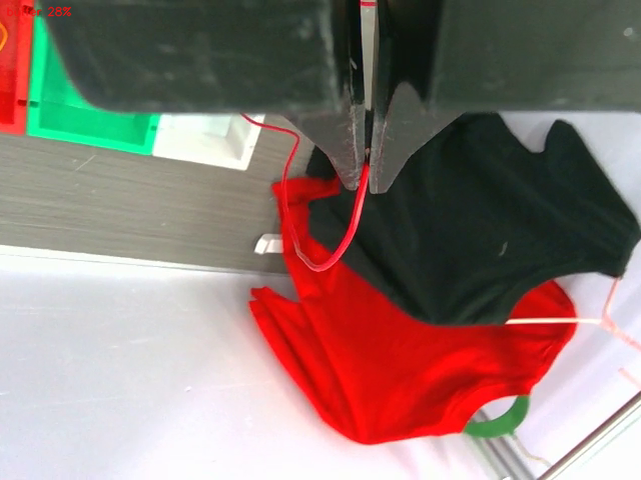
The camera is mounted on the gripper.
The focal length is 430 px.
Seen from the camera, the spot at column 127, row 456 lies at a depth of 482 mm.
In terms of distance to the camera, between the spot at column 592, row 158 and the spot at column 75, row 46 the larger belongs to the spot at column 592, row 158.
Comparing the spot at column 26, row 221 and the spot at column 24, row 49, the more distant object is the spot at column 26, row 221.
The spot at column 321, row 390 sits 628 mm from the camera.
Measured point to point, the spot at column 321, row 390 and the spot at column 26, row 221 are 458 mm apart.
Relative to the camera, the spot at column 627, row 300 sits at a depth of 595 mm.
